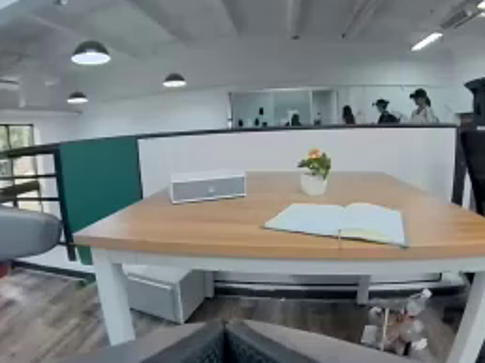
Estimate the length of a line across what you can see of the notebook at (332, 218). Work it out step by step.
Physical span ≈ 29.5 cm
Edges: (280, 212), (403, 227)
Apparent span = √((403 - 280)² + (227 - 212)²) = 124 px
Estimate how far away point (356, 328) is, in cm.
128.6
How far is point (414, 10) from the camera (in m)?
4.339
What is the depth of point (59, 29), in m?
4.116
